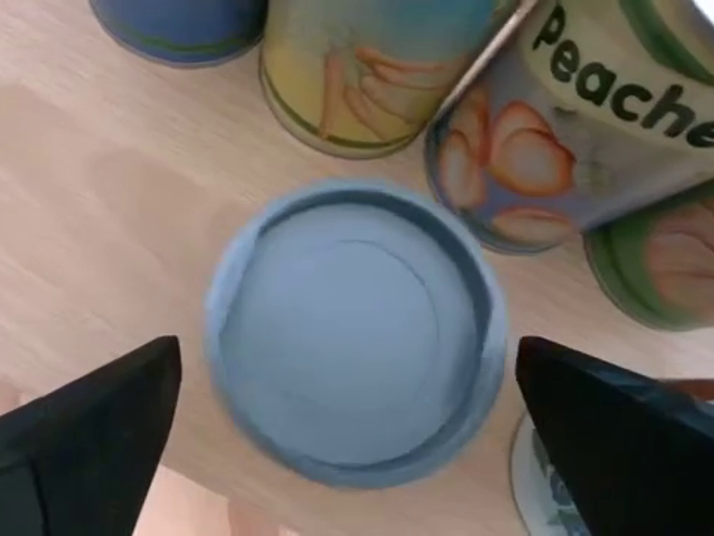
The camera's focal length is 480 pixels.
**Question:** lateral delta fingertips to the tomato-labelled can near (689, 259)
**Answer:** 10.7 centimetres right

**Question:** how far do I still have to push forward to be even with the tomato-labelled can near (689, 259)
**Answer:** 4.4 centimetres

